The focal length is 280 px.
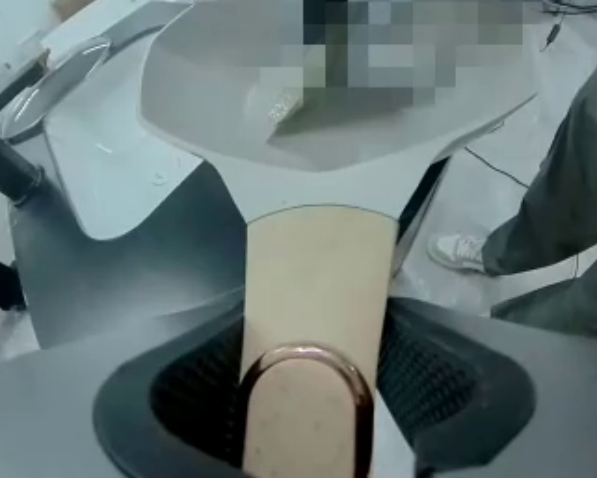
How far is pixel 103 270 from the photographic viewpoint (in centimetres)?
23.6

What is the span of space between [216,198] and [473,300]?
0.968 m

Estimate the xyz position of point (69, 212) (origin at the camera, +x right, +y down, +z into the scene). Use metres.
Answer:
(-0.260, -0.016, 0.274)

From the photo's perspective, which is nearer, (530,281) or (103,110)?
(103,110)

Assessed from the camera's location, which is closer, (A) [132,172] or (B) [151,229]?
(B) [151,229]

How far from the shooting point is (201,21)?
218mm

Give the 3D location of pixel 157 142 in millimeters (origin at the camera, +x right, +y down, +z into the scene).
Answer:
(-280, -177, 495)

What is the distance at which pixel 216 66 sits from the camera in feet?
0.793

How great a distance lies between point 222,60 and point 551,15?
2.735 metres

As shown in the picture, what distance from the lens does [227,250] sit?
0.731 ft

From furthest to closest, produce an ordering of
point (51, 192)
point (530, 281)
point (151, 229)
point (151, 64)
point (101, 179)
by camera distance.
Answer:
point (530, 281) → point (101, 179) → point (51, 192) → point (151, 229) → point (151, 64)

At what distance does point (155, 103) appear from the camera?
0.179 m

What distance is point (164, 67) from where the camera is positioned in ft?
0.663

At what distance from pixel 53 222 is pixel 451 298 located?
1046 mm

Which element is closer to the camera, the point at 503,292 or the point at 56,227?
the point at 56,227

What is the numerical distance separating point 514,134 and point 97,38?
1605 mm

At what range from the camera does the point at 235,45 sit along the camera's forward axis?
0.794 ft

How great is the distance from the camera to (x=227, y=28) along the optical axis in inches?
9.14

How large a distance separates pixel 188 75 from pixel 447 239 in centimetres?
95.4

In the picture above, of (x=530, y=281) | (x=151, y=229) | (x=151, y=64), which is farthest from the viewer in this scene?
(x=530, y=281)

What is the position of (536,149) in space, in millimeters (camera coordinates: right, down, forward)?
(1091, -346, 990)

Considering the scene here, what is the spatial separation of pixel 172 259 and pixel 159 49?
186 millimetres

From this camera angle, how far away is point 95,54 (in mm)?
446
